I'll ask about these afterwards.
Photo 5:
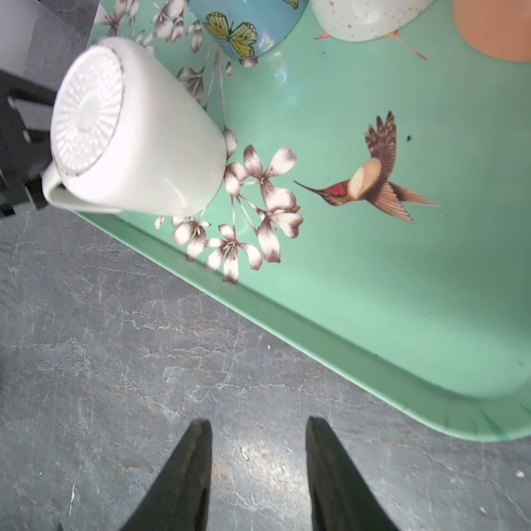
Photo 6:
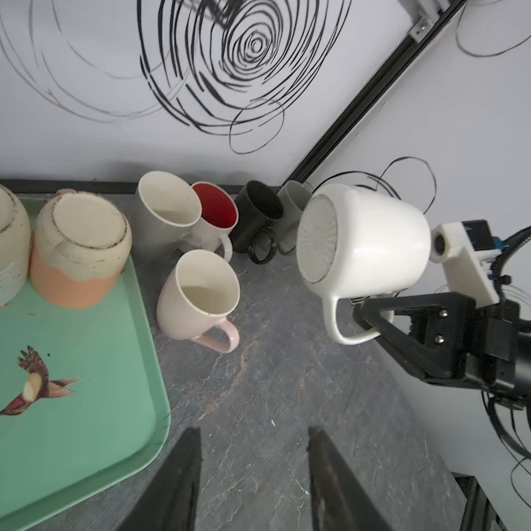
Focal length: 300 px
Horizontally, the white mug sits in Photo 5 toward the left.
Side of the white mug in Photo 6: right.
